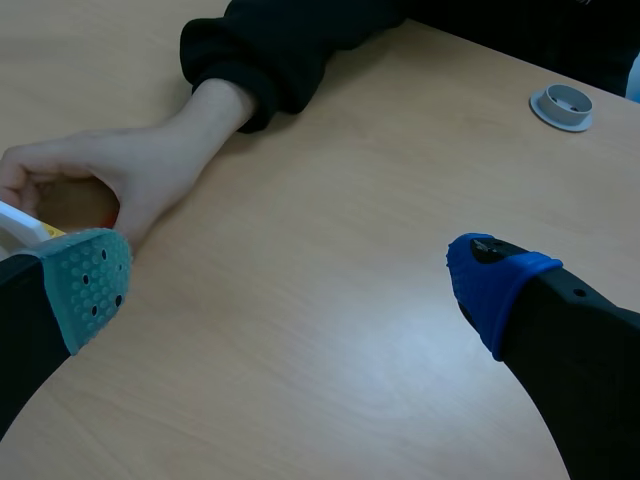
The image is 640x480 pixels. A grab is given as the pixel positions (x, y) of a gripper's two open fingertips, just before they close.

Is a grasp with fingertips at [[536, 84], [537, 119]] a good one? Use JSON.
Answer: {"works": false, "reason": "slips"}

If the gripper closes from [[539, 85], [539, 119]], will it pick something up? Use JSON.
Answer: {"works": false, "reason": "slips"}

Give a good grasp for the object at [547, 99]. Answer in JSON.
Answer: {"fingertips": [[532, 92], [591, 124]]}

